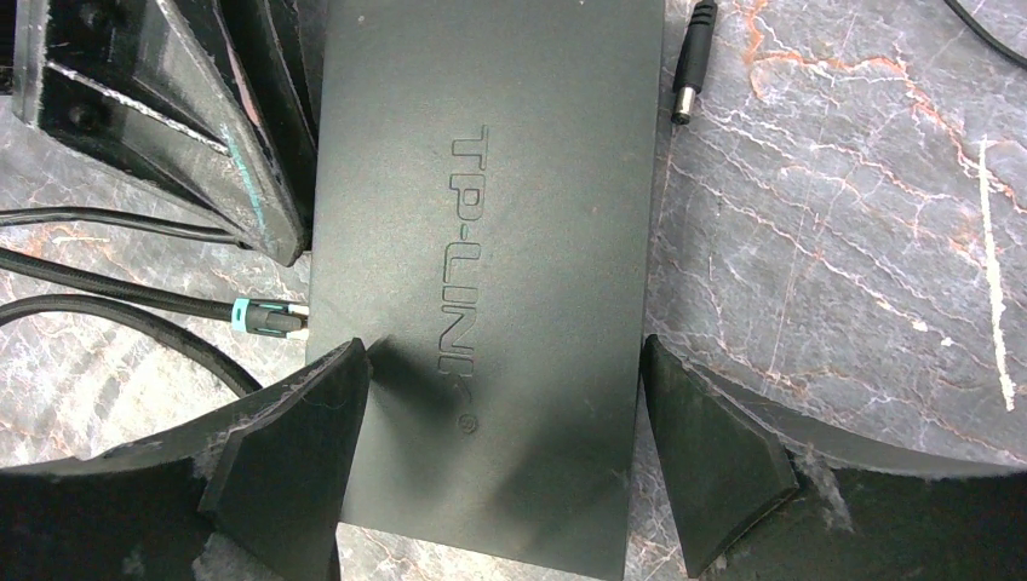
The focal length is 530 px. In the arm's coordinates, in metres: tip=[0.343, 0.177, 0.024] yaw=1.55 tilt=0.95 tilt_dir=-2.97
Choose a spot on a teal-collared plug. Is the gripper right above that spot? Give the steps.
Teal-collared plug: pixel (262, 317)
Where the gripper would land: (505, 351)
Error right in the picture ≈ -0.086 m
Error up in the picture ≈ 0.009 m
Picture right, in the arm's axes = (cos(yaw), sin(yaw)) = (cos(1.55), sin(1.55)) = (0.021, 1.000)
Picture up, in the arm's axes = (-sin(yaw), cos(yaw)) = (-1.000, 0.021)
Move = error right × picture right + error up × picture up = -0.086 × (0.021, 1.000) + 0.009 × (-1.000, 0.021) = (-0.011, -0.086) m
Goal = tip + move = (0.343, 0.177) + (-0.011, -0.086) = (0.332, 0.091) m
Length of the move = √((-0.011)² + (-0.086)²) = 0.087 m
Lined up (within 0.02 m)? 0.087 ≥ 0.02, so no
